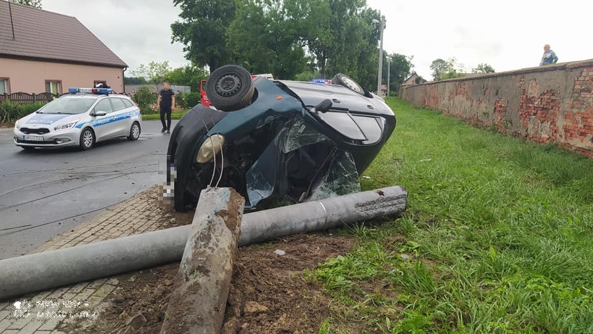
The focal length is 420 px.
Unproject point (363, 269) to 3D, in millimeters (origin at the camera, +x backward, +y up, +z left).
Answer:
(-3238, -793, -520)

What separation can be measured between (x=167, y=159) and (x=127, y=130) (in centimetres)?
898

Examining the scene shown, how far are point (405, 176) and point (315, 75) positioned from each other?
42494 millimetres

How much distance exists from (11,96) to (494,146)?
74.2ft

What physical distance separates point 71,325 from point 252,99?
2.72 metres

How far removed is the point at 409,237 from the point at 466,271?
894 millimetres

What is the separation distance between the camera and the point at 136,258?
328 centimetres

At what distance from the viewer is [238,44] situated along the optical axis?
40.5 m

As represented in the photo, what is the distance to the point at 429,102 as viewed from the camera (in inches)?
1088

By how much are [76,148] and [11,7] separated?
25.2m

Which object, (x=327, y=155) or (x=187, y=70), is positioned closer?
(x=327, y=155)

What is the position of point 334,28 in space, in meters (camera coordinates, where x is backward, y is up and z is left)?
(-46.78, 15.47, -4.26)

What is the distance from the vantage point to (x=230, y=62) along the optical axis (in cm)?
4781

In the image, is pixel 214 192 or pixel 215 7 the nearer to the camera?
pixel 214 192

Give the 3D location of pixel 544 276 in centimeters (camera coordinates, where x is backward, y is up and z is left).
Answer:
(-309, -81, -183)

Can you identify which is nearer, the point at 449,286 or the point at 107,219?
the point at 449,286

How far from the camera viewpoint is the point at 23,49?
2720 cm

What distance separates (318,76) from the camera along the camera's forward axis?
46.9 metres

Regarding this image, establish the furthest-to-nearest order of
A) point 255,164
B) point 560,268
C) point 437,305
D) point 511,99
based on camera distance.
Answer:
1. point 511,99
2. point 255,164
3. point 560,268
4. point 437,305

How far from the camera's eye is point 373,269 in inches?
127

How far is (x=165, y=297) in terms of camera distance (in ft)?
9.34

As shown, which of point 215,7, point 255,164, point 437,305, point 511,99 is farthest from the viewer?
point 215,7

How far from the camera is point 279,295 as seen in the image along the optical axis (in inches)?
110
